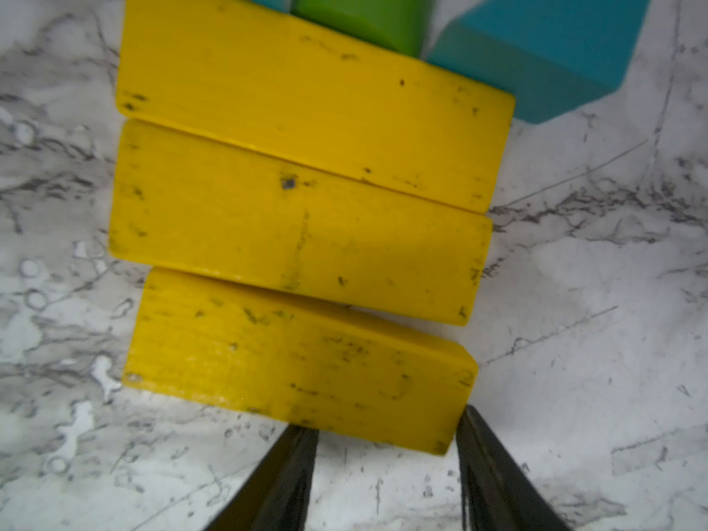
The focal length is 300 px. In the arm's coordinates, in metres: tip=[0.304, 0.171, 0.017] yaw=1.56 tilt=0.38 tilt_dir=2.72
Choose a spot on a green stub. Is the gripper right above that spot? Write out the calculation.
Green stub: at (388, 23)
Where the gripper would land: (391, 428)
Gap right in the image ~ -0.004 m
Gap up in the image ~ 0.103 m
Image right, in the arm's axes = (cos(yaw), sin(yaw)) = (cos(1.56), sin(1.56)) = (0.011, 1.000)
Image up, in the arm's axes = (-sin(yaw), cos(yaw)) = (-1.000, 0.011)
Move = gap right * image right + gap up * image up = -0.004 * (0.011, 1.000) + 0.103 * (-1.000, 0.011) = (-0.103, -0.003) m
Goal = tip + move = (0.304, 0.171) + (-0.103, -0.003) = (0.201, 0.168) m
Length of the move = sqrt((-0.103)**2 + (-0.003)**2) = 0.103 m
Lined up (within 0.02 m)? 0.103 >= 0.02, so no
